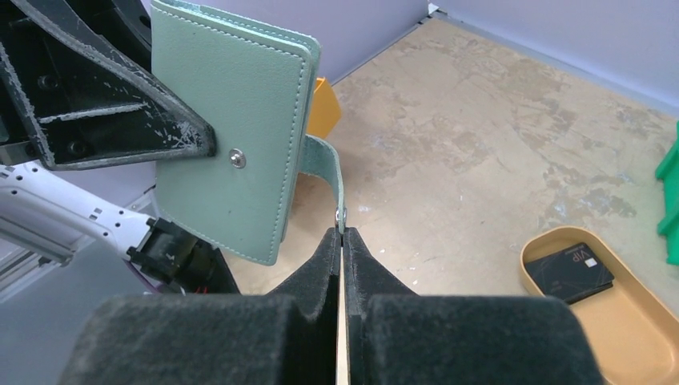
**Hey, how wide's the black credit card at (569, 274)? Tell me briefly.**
My estimate is 8.1 cm.

